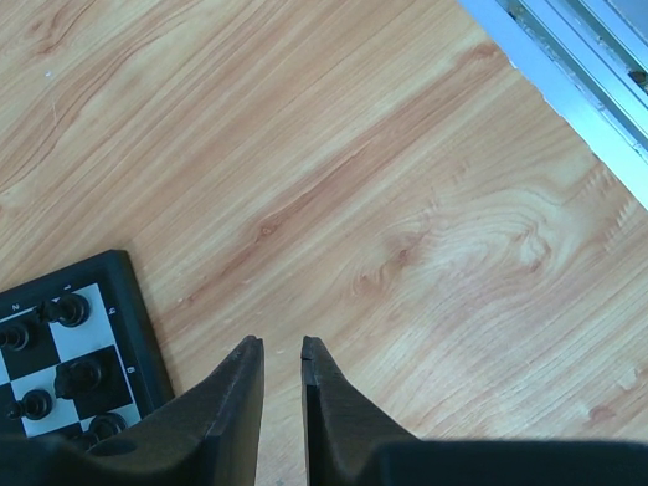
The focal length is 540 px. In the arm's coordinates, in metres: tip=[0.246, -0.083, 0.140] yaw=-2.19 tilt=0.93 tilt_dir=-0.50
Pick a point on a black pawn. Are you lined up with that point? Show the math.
Black pawn: pixel (31, 408)
Where the gripper would land, going straight down: (330, 332)
Gap right in the image ≈ -0.150 m
Gap up in the image ≈ -0.039 m
Image right, in the arm's axes = (cos(yaw), sin(yaw)) = (cos(-2.19), sin(-2.19)) = (-0.580, -0.814)
Image up, in the arm's axes = (-sin(yaw), cos(yaw)) = (0.814, -0.580)
Move = gap right × image right + gap up × image up = -0.150 × (-0.580, -0.814) + (-0.039) × (0.814, -0.580) = (0.055, 0.145) m
Target = tip + move = (0.246, -0.083) + (0.055, 0.145) = (0.301, 0.062) m
Distance to move = √(0.055² + 0.145²) = 0.155 m
Lined up (within 0.02 m)? 0.155 ≥ 0.02, so no
